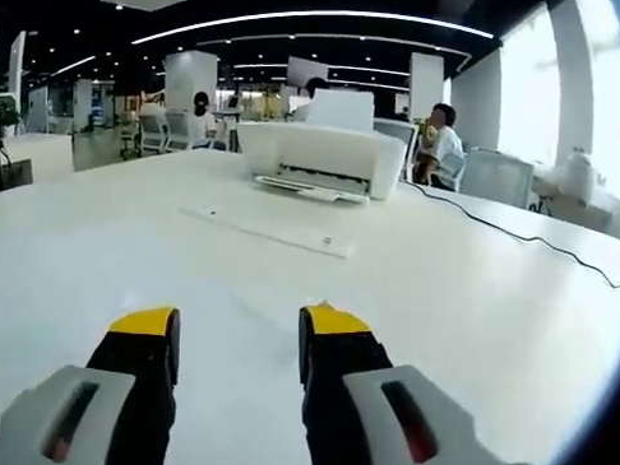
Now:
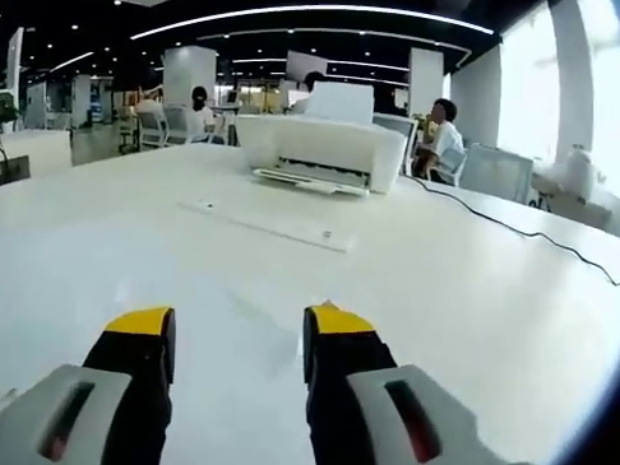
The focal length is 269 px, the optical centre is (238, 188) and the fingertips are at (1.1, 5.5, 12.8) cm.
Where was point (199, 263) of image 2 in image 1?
[202, 267]
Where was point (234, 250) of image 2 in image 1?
[236, 256]
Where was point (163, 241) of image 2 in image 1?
[167, 246]
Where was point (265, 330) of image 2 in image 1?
[267, 333]
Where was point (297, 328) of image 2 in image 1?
[294, 328]
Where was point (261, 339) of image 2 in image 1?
[262, 342]
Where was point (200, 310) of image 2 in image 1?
[205, 313]
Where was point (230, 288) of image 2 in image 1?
[234, 294]
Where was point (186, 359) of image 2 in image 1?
[190, 361]
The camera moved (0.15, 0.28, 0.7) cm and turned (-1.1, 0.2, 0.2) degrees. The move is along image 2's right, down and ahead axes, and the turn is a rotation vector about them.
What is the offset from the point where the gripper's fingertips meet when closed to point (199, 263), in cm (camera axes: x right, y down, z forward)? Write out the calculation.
In image 1: (202, 267)
Lens distortion: small
Corrected for the turn = (202, 267) rotated by (1.1, -0.2, -0.2) degrees = (202, 262)
Disparity in x = 202 - 199 = 3 px, too small to triangulate
Depth ~ 28.4 cm
Right of the camera ~ -4.2 cm
Down from the camera ~ 8.1 cm
Offset = (right, down, depth) - fingertips = (-4.2, 8.1, 28.4) - (1.1, 5.5, 12.8) = (-5.3, 2.6, 15.6) cm
Between the fingers? no
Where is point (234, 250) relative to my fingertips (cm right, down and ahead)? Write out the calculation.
In image 1: (236, 256)
Lens distortion: small
Corrected for the turn = (236, 256) rotated by (1.1, -0.2, -0.2) degrees = (235, 251)
Disparity in x = 235 - 234 = 1 px, too small to triangulate
Depth ~ 31.5 cm
Right of the camera = (x - centre x) * depth / focal length = (234 - 238) * 31.5 / 269 = -0.5 cm
Down from the camera = (y - centre y) * depth / focal length = (250 - 188) * 31.5 / 269 = 7.3 cm
Offset = (right, down, depth) - fingertips = (-0.5, 7.3, 31.5) - (1.1, 5.5, 12.8) = (-1.6, 1.8, 18.7) cm
Between the fingers? no
